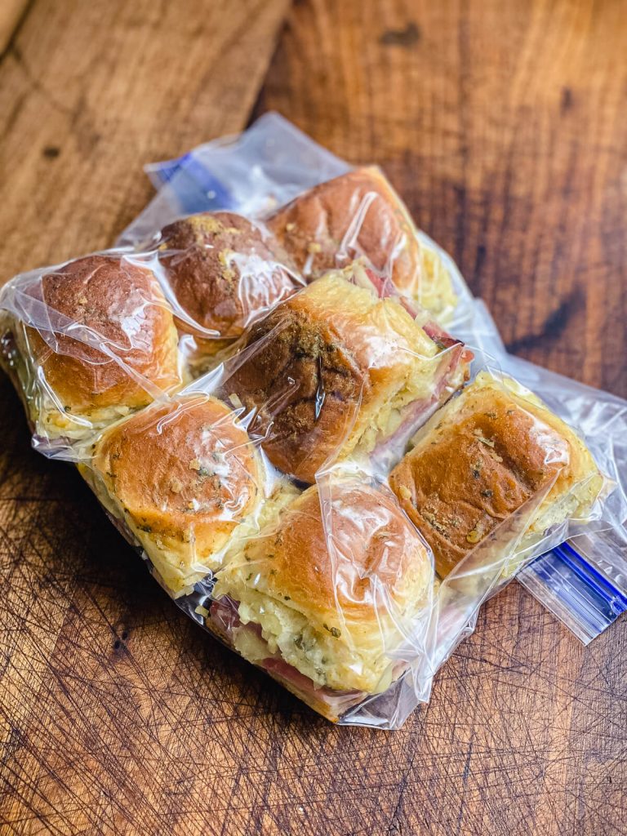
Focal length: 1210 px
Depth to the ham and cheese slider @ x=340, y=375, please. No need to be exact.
roughly 38cm
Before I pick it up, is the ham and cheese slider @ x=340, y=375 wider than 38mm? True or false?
true
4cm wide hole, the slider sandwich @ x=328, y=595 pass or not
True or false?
false
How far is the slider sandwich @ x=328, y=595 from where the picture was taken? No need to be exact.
roughly 36cm
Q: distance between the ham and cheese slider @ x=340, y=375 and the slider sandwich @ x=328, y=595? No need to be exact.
roughly 7cm
